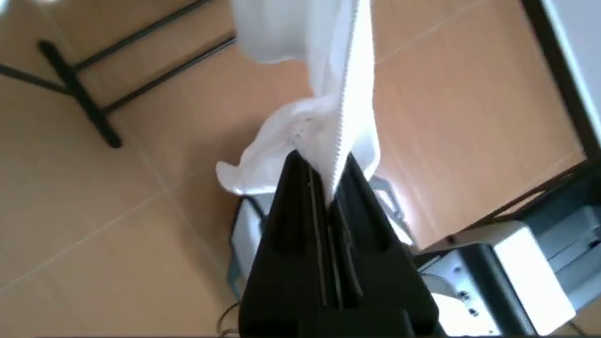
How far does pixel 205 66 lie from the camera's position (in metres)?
1.153

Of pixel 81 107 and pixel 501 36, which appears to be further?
pixel 501 36

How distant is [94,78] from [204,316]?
0.934 metres

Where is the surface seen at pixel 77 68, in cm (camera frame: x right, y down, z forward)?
(-73.8, -33.4, 105.1)

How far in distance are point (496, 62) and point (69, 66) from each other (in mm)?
1648

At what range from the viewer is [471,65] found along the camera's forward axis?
137.6cm

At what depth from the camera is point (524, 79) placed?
1.433m

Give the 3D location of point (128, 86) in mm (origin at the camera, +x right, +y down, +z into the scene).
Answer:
(-595, -287, 1106)

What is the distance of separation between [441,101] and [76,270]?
152.9 centimetres

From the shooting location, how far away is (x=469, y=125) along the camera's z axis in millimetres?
1388

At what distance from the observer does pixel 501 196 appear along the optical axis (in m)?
1.435

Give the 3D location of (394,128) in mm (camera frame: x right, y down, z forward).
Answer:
(378, -165, 1319)

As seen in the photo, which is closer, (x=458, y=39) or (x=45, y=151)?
(x=45, y=151)

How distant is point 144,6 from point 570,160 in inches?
74.29

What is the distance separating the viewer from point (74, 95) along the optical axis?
1.009 metres

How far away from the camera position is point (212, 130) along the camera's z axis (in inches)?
46.24

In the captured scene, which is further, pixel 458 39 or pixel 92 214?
pixel 458 39

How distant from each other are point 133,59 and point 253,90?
16.54 inches

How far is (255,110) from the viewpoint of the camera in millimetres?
1201

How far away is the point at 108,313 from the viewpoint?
3.746ft

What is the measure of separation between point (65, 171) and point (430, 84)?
1.407 metres
